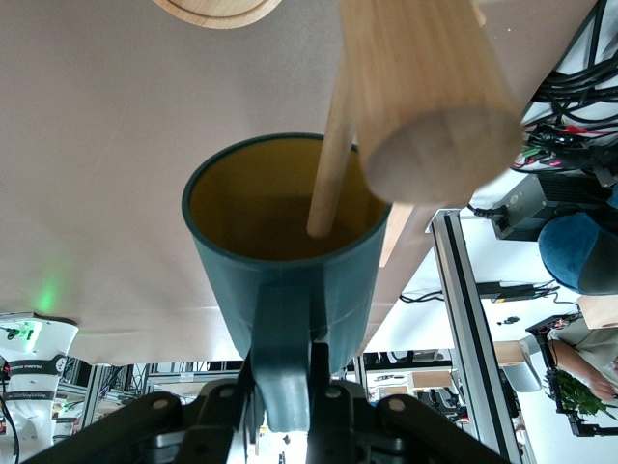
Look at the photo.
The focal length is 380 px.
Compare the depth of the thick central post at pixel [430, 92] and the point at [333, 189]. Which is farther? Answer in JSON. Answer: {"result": "point at [333, 189]"}
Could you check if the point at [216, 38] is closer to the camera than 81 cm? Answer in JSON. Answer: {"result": true}
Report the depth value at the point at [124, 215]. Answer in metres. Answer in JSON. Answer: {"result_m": 0.591}
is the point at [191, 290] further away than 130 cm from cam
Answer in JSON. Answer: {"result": false}
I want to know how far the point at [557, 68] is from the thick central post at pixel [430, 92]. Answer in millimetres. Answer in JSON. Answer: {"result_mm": 434}
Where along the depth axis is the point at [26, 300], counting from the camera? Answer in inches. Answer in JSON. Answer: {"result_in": 35.5}
